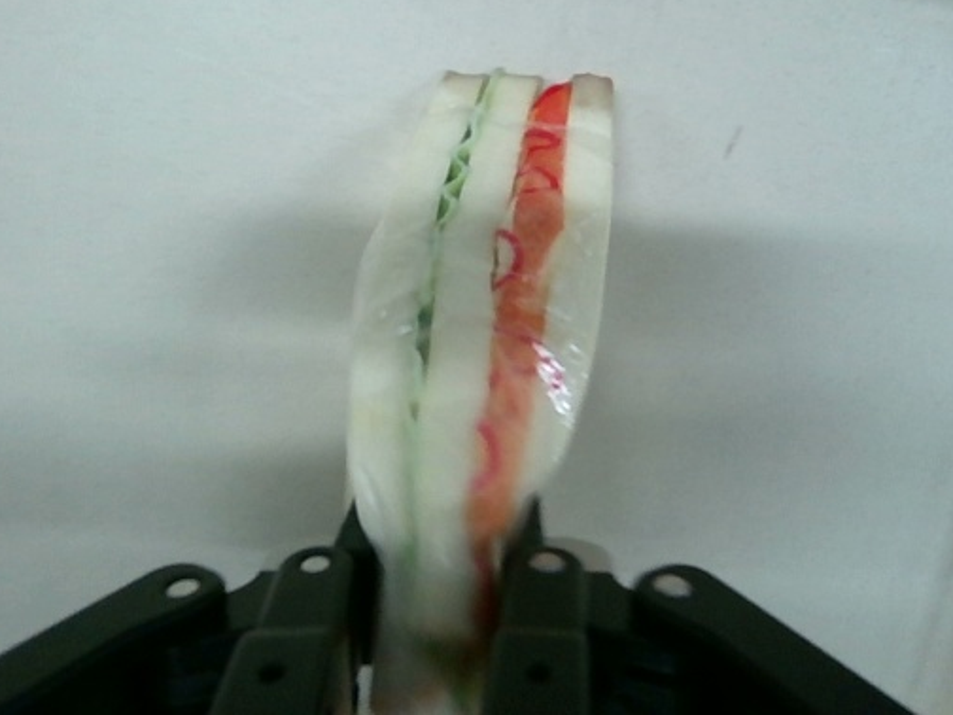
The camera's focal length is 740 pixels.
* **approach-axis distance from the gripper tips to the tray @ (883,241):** 6.0 cm
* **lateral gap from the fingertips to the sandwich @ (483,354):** 0.7 cm to the right
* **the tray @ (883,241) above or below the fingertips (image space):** above
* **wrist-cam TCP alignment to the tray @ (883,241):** 12.2 cm to the right, 5.2 cm up
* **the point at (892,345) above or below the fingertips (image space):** above
